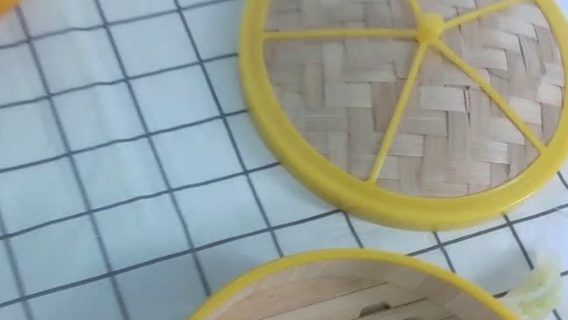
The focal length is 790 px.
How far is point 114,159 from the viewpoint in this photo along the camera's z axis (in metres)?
0.46

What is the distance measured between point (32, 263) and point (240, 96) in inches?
6.16

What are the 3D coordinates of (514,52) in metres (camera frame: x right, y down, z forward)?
(0.141, -0.065, 0.502)

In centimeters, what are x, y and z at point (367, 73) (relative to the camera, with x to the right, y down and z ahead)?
(4.9, -5.1, 47.9)

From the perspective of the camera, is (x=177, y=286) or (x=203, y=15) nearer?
(x=177, y=286)

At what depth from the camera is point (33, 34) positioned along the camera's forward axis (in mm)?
485

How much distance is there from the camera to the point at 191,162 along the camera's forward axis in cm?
46.7

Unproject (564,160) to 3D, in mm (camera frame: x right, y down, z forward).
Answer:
(164, 1, 474)

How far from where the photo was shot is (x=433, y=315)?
39.8 centimetres

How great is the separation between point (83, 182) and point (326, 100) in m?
0.15

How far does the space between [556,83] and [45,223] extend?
1.035 ft

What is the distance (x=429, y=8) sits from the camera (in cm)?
50.3

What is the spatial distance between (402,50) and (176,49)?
13.8 centimetres

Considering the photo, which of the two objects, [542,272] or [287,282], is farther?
[542,272]

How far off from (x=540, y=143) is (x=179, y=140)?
0.699 feet

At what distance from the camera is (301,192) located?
1.513ft

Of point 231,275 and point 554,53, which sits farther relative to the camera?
point 554,53

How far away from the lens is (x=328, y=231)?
452 mm

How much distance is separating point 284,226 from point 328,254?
73 mm

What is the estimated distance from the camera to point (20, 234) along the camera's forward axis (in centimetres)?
43.3

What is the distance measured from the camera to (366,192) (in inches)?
17.51
